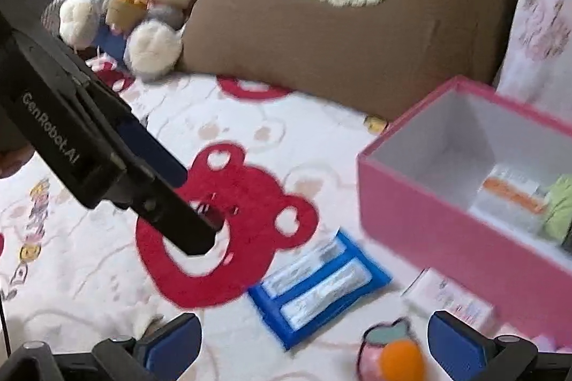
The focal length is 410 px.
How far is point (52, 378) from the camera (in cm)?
6.7
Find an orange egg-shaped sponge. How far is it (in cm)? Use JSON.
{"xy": [401, 360], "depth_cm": 30.2}
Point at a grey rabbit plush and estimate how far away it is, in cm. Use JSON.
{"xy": [133, 22], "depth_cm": 66.7}
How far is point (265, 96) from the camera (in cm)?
62.5
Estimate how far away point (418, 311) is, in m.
0.352
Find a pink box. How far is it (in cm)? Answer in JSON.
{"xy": [398, 193], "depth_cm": 33.6}
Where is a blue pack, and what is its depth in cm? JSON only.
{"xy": [309, 292], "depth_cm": 37.1}
